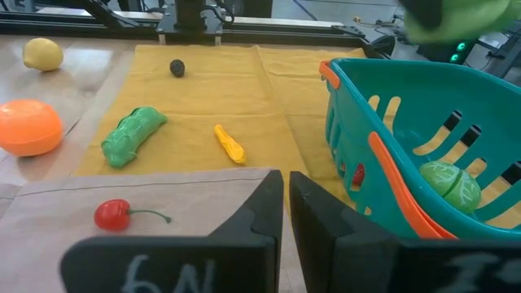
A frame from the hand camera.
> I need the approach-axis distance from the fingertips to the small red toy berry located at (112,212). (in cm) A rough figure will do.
7 centimeters.
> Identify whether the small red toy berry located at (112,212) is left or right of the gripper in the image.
Left.
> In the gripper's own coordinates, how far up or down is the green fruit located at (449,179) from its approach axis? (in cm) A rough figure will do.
5 centimeters down.
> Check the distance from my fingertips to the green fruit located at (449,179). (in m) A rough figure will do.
0.20 meters.
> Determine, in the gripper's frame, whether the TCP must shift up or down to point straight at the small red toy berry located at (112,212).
Down.
